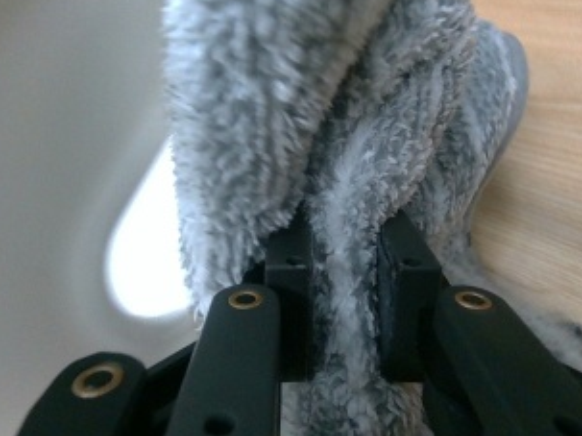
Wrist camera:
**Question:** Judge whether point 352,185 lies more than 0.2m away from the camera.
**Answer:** No

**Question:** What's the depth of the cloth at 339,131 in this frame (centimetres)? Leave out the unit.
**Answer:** 9.0

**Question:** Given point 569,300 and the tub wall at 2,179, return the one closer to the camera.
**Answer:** point 569,300

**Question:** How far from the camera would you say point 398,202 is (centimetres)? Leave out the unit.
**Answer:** 8.8

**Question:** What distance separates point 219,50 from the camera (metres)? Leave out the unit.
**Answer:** 0.074

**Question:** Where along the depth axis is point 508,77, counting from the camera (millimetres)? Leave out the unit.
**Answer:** 102

